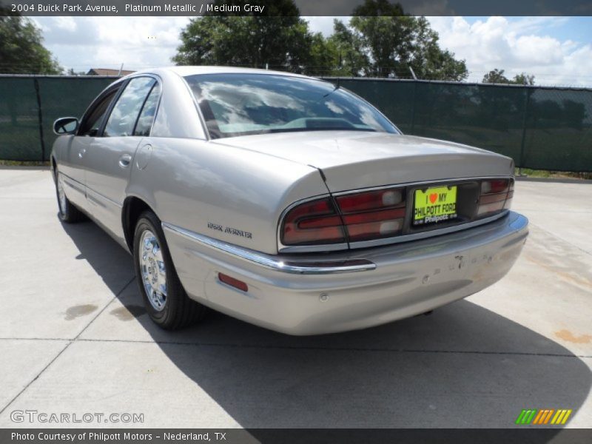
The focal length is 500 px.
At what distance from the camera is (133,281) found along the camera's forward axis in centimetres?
387

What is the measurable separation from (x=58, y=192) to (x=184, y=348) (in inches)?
148

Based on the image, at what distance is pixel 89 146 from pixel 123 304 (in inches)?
54.6

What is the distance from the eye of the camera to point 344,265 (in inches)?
81.2

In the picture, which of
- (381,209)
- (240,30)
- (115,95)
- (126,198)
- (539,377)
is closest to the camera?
(381,209)

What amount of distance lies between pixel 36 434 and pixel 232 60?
44180 mm

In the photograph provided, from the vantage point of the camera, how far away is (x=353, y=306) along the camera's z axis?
2.11 metres

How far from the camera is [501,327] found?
3.19 m

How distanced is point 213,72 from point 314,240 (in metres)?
1.65

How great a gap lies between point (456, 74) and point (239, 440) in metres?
74.1

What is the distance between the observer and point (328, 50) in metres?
50.3

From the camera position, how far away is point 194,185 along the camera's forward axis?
2420 mm

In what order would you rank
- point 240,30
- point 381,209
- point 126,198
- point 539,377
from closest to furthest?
point 381,209
point 539,377
point 126,198
point 240,30

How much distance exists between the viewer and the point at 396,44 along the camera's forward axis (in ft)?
198

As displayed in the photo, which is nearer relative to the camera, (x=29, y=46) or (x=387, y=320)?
(x=387, y=320)

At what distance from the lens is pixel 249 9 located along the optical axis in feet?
138

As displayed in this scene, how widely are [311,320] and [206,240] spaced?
2.07 ft

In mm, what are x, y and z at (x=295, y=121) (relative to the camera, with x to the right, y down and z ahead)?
(-2, -579, 2914)

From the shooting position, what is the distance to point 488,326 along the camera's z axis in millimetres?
3199

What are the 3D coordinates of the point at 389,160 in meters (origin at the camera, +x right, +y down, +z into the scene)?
(0.41, -0.27, 2.21)

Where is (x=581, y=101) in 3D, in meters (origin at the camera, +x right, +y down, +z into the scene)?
(5.94, -2.52, 10.50)

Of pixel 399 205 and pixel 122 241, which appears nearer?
pixel 399 205

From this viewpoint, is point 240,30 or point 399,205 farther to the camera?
point 240,30
